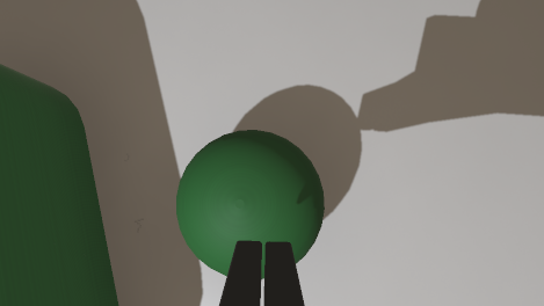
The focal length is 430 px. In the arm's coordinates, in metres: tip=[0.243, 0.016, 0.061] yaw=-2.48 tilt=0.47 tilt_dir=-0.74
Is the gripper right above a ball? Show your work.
Ball: at (248, 197)
Where the gripper would land: (272, 248)
Error right in the image ≈ -0.006 m
Error up in the image ≈ 0.016 m
Image right, in the arm's axes = (cos(yaw), sin(yaw)) = (cos(-2.48), sin(-2.48)) = (-0.789, -0.614)
Image up, in the arm's axes = (-sin(yaw), cos(yaw)) = (0.614, -0.789)
Move = error right × image right + error up × image up = -0.006 × (-0.789, -0.614) + 0.016 × (0.614, -0.789) = (0.015, -0.009) m
Goal = tip + move = (0.243, 0.016) + (0.015, -0.009) = (0.258, 0.007) m
Distance to move = √(0.015² + (-0.009)²) = 0.017 m
Lined up (within 0.02 m)? 0.017 < 0.02, so yes
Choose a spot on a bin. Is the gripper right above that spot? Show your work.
Bin: at (12, 243)
Where the gripper would land: (272, 248)
Error right in the image ≈ -0.081 m
Error up in the image ≈ 0.000 m
Image right, in the arm's axes = (cos(yaw), sin(yaw)) = (cos(-2.48), sin(-2.48)) = (-0.789, -0.614)
Image up, in the arm's axes = (-sin(yaw), cos(yaw)) = (0.614, -0.789)
Move = error right × image right + error up × image up = -0.081 × (-0.789, -0.614) + 0.000 × (0.614, -0.789) = (0.064, 0.050) m
Goal = tip + move = (0.243, 0.016) + (0.064, 0.050) = (0.307, 0.066) m
Distance to move = √(0.064² + 0.050²) = 0.081 m
Lined up (within 0.02 m)? 0.081 ≥ 0.02, so no
